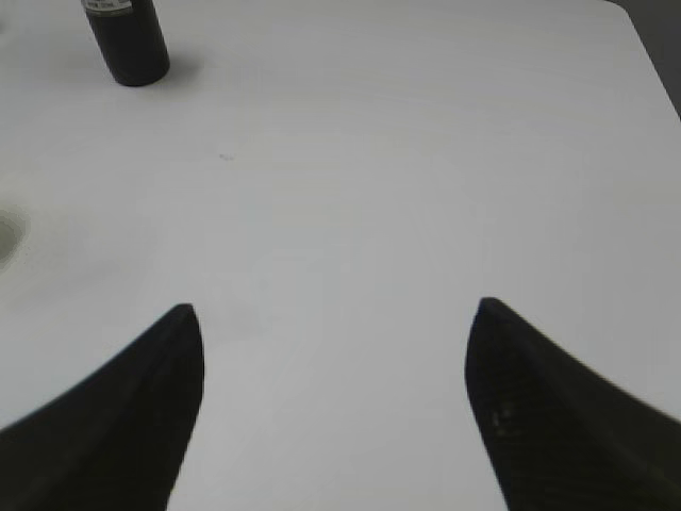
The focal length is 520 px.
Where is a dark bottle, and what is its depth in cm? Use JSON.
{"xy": [129, 40], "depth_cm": 47.1}
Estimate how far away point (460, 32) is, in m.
0.560
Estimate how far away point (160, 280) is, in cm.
37.2
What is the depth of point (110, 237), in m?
0.397
